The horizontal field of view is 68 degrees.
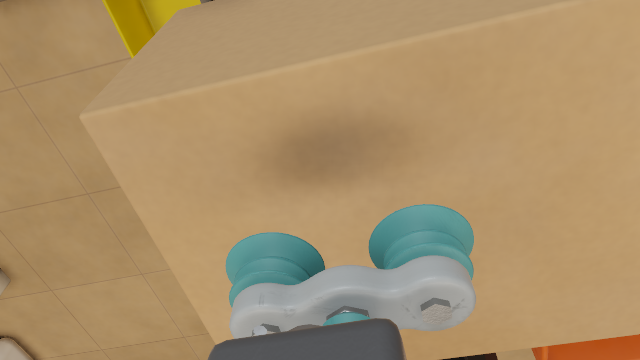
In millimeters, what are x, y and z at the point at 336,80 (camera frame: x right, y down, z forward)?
(6, -35, 163)

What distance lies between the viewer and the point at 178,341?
1.805 m

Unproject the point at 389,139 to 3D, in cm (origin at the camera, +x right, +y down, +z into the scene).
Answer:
(2.6, -1.5, 17.7)

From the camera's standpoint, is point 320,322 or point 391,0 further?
point 391,0

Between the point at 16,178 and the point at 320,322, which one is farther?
the point at 16,178

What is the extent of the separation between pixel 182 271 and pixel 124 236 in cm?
140.1

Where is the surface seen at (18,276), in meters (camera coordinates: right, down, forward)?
(-1.033, 0.331, 1.613)

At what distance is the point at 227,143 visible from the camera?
7.04 inches

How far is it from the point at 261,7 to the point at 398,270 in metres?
0.164

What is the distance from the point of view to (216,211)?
19.8cm

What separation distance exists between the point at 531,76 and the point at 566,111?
0.067ft

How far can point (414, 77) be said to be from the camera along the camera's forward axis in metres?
0.162

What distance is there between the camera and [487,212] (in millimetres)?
196

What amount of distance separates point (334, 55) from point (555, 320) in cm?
17.6

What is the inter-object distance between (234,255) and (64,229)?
1551 mm

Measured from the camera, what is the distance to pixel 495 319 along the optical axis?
235 mm

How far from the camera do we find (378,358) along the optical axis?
68 mm

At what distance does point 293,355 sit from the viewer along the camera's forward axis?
72 millimetres

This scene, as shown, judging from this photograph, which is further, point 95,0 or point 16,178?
point 16,178

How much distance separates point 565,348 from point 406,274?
5.307 ft

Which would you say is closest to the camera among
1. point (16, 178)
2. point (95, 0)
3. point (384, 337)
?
point (384, 337)

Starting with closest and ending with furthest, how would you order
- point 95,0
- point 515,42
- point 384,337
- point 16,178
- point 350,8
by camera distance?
point 384,337, point 515,42, point 350,8, point 95,0, point 16,178

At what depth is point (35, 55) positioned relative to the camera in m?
1.157
